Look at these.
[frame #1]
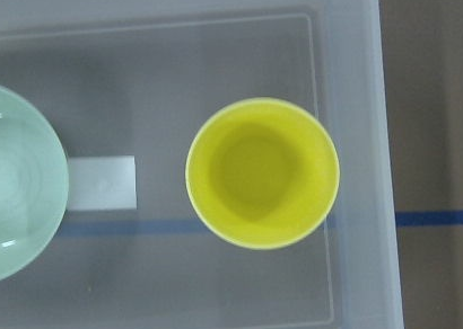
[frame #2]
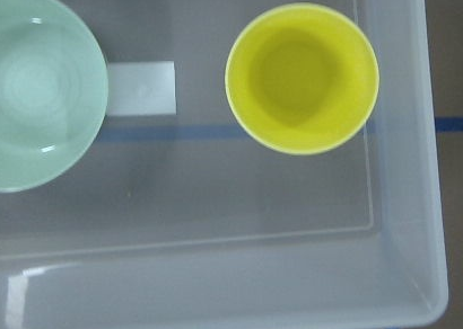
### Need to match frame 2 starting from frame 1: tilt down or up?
down

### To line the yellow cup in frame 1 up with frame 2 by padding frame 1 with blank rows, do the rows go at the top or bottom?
bottom

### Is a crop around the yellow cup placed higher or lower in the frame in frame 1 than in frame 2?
lower

